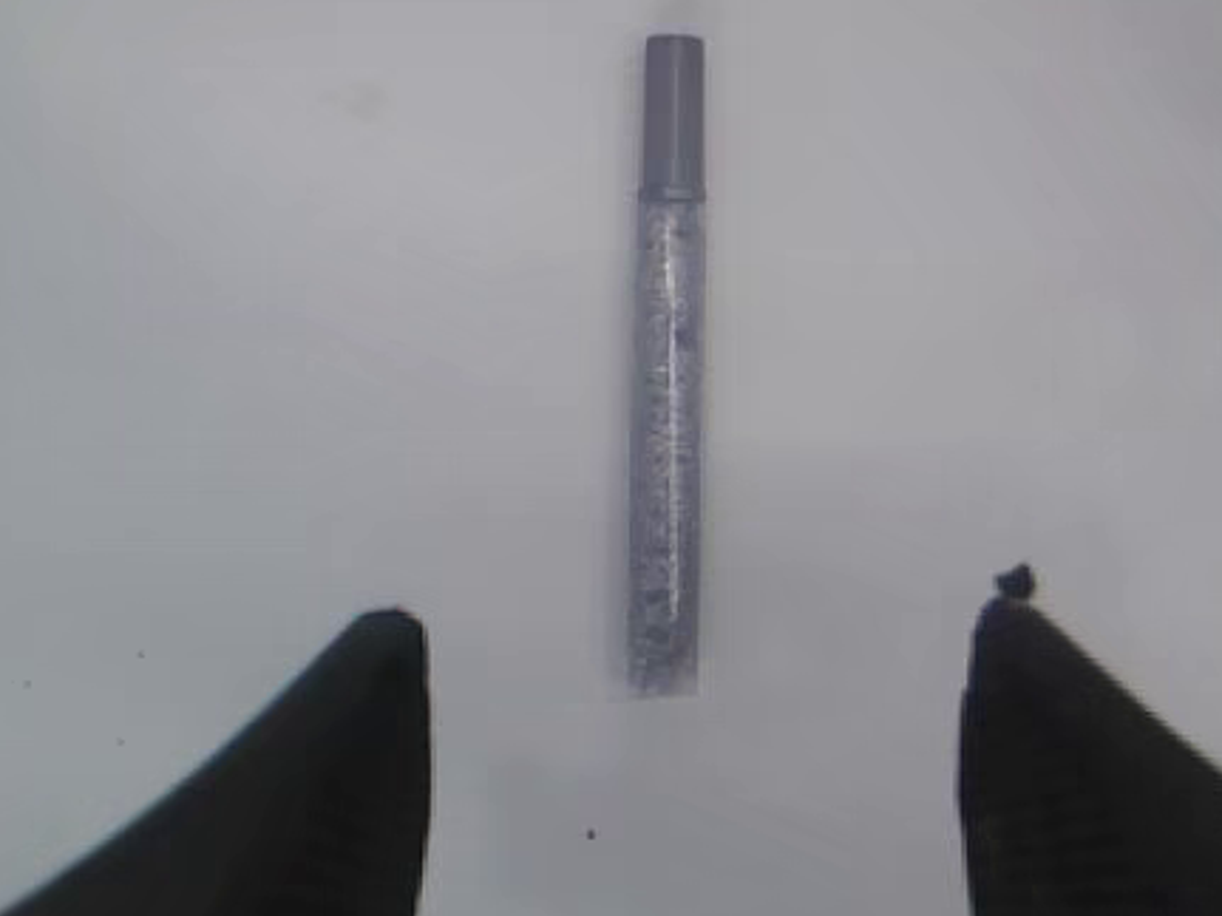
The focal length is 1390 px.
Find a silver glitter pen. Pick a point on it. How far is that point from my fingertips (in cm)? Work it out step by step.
Where the fingertips would meet: at (702, 751), depth ≈ 12.0 cm
Silver glitter pen: at (673, 194), depth ≈ 27.0 cm
Forward = object depth - fingertip depth = 27.0 - 12.0 = 15.0 cm
Right of the fingertips ≈ -0.2 cm
Down from the fingertips ≈ -6.3 cm
Distance = sqrt(forward^2 + right^2 + down^2) = sqrt(15.0^2 + (-0.2)^2 + (-6.3)^2) = 16.3 cm
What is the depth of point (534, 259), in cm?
27.8
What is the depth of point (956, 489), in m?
0.287
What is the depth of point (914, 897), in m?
0.287
